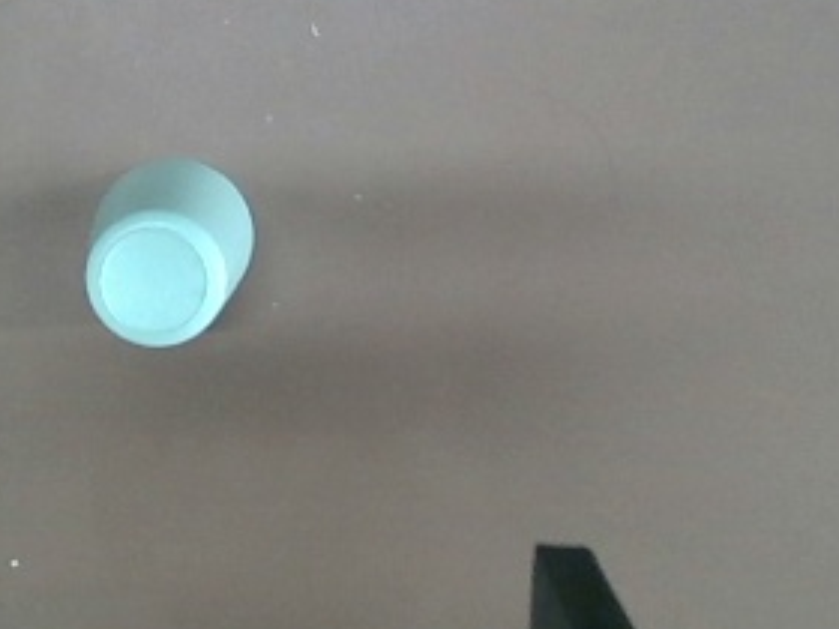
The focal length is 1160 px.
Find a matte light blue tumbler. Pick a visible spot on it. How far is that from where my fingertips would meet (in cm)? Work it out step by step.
Where the fingertips would meet: at (203, 573), depth ~ 16.4 cm
Matte light blue tumbler: at (169, 253), depth ~ 45.7 cm
Ahead = object depth - fingertip depth = 45.7 - 16.4 = 29.3 cm
Right of the fingertips ~ -3.3 cm
Down from the fingertips ~ -2.0 cm
Straight-line distance = sqrt(ahead**2 + right**2 + down**2) = sqrt(29.3**2 + (-3.3)**2 + (-2.0)**2) = 29.6 cm
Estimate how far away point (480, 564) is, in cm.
56.6
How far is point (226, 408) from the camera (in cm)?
55.5
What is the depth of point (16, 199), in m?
0.54
